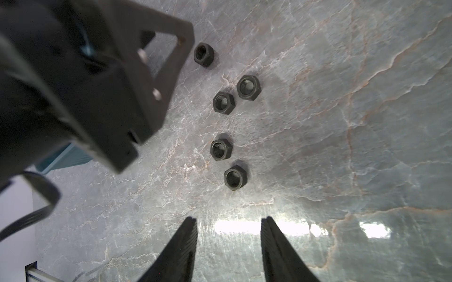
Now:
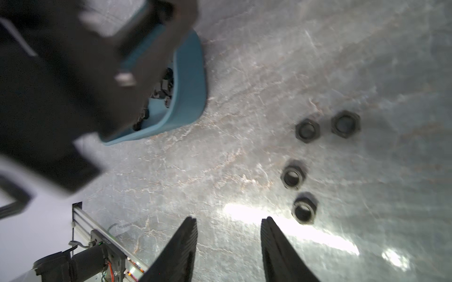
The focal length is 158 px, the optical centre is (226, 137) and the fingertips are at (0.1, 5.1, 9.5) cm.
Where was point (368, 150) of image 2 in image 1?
[271, 105]
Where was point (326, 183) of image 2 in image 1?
[248, 146]
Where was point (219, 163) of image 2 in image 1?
[162, 160]
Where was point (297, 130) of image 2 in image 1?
[216, 105]
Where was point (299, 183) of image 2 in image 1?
[226, 153]
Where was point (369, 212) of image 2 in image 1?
[284, 159]
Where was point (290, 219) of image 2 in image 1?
[227, 191]
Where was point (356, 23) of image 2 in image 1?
[241, 5]
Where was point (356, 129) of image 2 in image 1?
[256, 89]
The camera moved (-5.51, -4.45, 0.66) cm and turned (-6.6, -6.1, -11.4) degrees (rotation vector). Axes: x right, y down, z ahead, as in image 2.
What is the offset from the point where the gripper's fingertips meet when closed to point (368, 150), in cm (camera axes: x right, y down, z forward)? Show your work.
Match in image 1: (271, 105)
Lens distortion: small
Corrected for the turn = (271, 105) rotated by (6.6, 6.1, 11.4) degrees = (299, 96)
Parallax in x = 299 - 368 = -69 px
Pixels from centre = 299 - 226 = 73 px
Depth = (focal length * move right - pixels from centre * move ahead) / parallax = (158 * (-5.51) - 73 * 0.66) / (-69) = (-870.58 - 48.18) / (-69) = -918.76 / (-69) = 13.3 cm
Right of the camera = (x - centre x) * depth / focal length = (368 - 226) * 13.3 / 158 = 12.0 cm
Down from the camera = (y - centre y) * depth / focal length = (150 - 137) * 13.3 / 158 = 1.1 cm
Offset = (right, down, depth) - fingertips = (12.0, 1.1, 13.3) - (0.1, 5.1, 9.5) = (11.9, -4.0, 3.8) cm
Is that point where the fingertips would close? no
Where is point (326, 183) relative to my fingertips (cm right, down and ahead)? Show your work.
Match in image 1: (248, 146)
Lens distortion: small
Corrected for the turn = (248, 146) rotated by (6.6, 6.1, 11.4) degrees = (265, 134)
Parallax in x = 265 - 326 = -61 px
Pixels from centre = 265 - 226 = 39 px
Depth = (focal length * move right - pixels from centre * move ahead) / parallax = (158 * (-5.51) - 39 * 0.66) / (-61) = (-870.58 - 25.74) / (-61) = -896.32 / (-61) = 14.7 cm
Right of the camera: about 9.3 cm
Down from the camera: about 4.0 cm
Offset = (right, down, depth) - fingertips = (9.3, 4.0, 14.7) - (0.1, 5.1, 9.5) = (9.2, -1.1, 5.2) cm
Is that point where the fingertips would close? no
